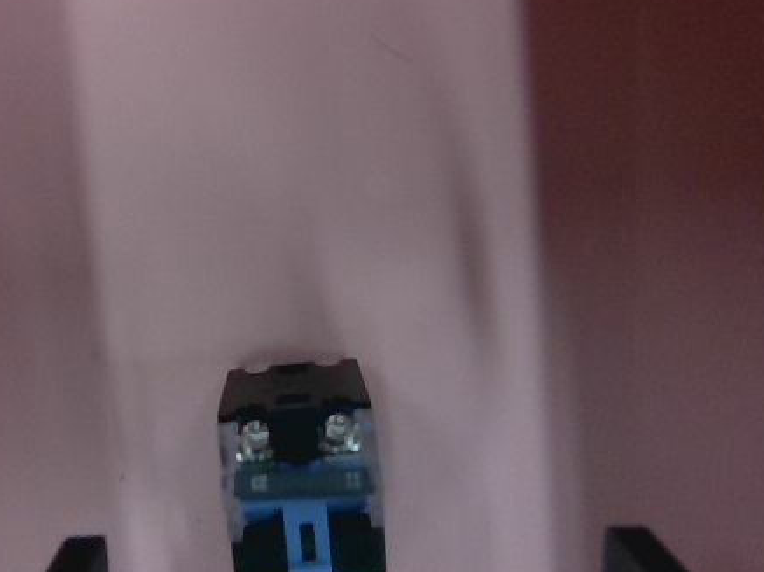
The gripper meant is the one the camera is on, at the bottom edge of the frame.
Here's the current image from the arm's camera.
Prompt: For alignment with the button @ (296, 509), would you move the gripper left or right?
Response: Left!

